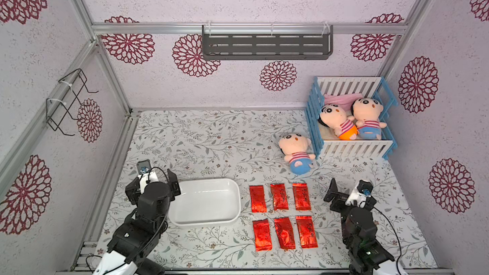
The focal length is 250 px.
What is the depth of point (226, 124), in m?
1.183
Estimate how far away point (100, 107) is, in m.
1.050
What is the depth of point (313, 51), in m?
0.957
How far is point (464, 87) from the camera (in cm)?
75.0
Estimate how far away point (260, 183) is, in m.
0.973
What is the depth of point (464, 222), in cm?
74.9
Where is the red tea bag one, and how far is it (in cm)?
(257, 197), 93.8 cm
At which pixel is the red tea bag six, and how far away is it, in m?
(308, 239), 0.845 m
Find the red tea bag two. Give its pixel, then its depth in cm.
(278, 191), 93.7 cm
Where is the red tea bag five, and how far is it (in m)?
(262, 233), 0.848 m
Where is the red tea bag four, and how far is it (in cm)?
(286, 235), 84.7 cm
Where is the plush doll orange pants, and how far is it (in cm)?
(334, 115), 102.4 cm
